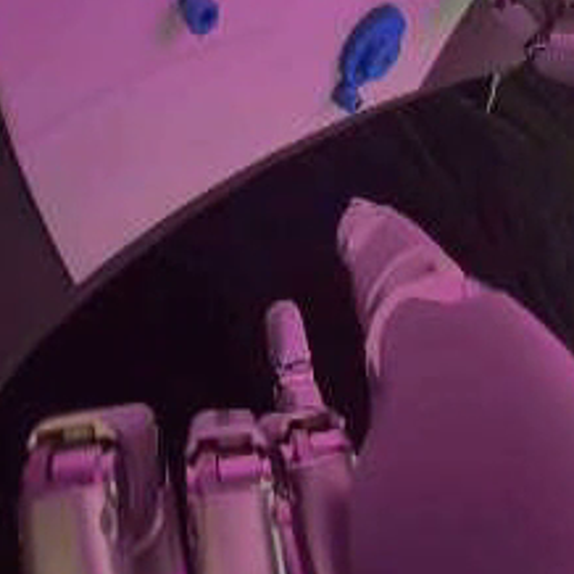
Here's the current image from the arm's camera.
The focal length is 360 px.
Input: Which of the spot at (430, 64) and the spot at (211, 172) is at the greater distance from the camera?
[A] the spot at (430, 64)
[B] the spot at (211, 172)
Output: A
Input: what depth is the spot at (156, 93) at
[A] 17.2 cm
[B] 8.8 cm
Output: A
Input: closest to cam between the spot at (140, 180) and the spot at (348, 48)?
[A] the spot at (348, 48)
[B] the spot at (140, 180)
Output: B
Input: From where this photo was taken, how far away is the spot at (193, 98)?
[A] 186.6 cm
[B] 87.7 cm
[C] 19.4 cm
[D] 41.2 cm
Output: C
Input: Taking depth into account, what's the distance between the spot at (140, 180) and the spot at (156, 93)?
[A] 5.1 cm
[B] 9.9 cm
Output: A
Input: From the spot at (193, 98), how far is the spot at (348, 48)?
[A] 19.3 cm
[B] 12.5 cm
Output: B
